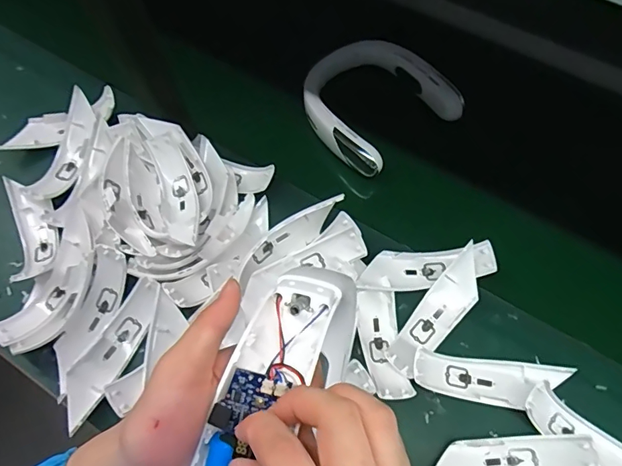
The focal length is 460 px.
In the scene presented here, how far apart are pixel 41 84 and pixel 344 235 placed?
22.64 inches

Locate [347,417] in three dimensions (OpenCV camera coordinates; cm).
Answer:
(1.5, 7.8, 19.2)

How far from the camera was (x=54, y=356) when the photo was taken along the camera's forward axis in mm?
568

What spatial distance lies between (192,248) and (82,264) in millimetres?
132

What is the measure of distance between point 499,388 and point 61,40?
1172 mm

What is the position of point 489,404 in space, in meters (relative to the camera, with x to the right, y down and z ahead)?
(0.206, 0.198, 0.525)

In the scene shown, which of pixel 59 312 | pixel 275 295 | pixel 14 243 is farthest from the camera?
pixel 14 243

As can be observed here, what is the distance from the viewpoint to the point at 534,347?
551mm

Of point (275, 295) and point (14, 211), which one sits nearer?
point (275, 295)

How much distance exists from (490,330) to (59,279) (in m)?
0.548

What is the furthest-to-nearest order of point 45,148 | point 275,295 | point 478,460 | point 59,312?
point 45,148
point 59,312
point 478,460
point 275,295

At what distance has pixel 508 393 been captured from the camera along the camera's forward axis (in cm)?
53.1

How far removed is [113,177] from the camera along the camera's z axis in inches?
24.25

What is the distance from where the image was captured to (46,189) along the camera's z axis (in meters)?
0.642

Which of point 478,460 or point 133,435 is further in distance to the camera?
point 478,460

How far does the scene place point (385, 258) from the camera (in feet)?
1.920

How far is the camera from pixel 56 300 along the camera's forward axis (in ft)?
1.906

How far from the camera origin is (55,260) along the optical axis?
583mm

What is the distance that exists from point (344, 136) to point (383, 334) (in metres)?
0.282

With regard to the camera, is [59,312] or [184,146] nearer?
[59,312]

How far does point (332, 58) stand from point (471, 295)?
417mm

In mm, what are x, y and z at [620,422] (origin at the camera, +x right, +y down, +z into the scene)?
(358, 219, 528)

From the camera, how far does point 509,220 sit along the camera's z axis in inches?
35.50
